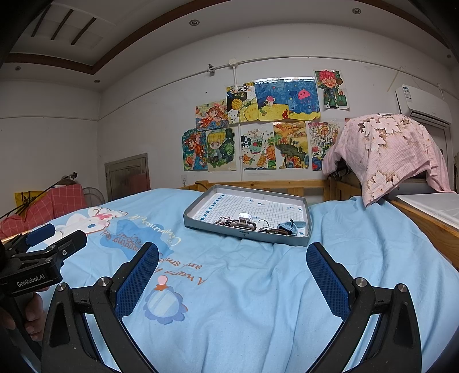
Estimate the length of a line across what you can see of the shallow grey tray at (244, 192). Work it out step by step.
Physical span ≈ 36.6 cm
Opposite edges: (190, 204), (311, 223)
Span in the image = √((311 − 190)² + (223 − 204)²) = 122 px
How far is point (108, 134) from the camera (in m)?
1.878
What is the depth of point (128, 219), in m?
0.441
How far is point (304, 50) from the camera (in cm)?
102.1
